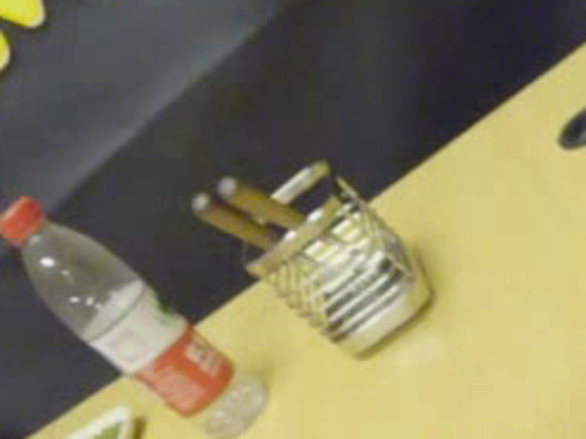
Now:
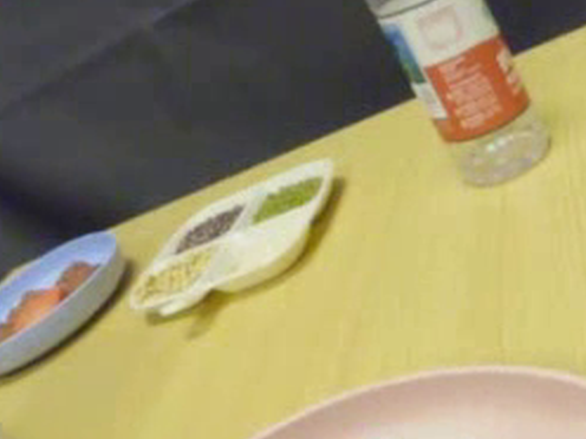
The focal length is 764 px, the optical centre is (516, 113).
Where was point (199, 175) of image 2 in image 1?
[51, 404]
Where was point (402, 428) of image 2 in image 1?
out of view
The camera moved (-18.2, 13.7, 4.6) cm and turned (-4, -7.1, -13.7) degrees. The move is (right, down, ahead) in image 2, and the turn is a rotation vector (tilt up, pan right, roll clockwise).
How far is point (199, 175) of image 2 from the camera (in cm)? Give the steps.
Same point in image 1: (51, 404)
Lens distortion: too large to triangulate
Estimated depth ≈ 84.0 cm
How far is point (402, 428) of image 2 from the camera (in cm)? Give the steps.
Same point in image 1: out of view, so can't triangulate
Estimated depth ≈ 24.6 cm
